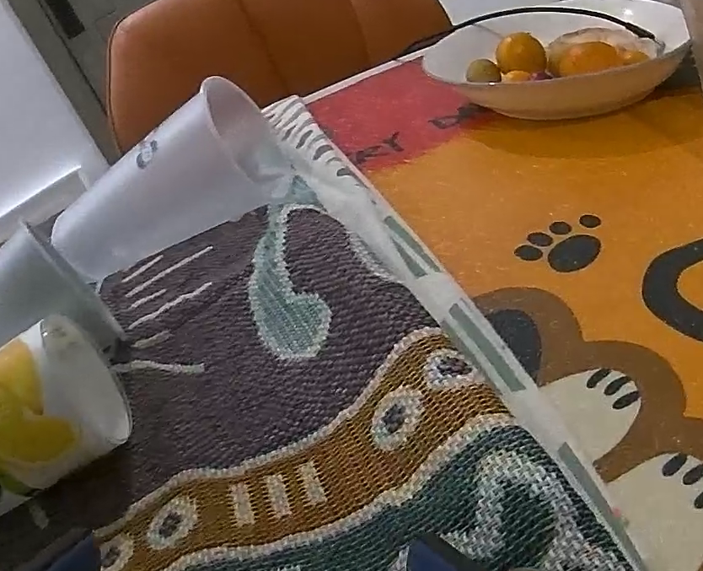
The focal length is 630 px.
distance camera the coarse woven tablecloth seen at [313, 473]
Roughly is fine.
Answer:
20 centimeters
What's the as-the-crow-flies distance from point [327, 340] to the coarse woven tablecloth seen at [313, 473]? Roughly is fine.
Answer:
6 centimeters
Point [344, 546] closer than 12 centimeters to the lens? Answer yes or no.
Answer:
No
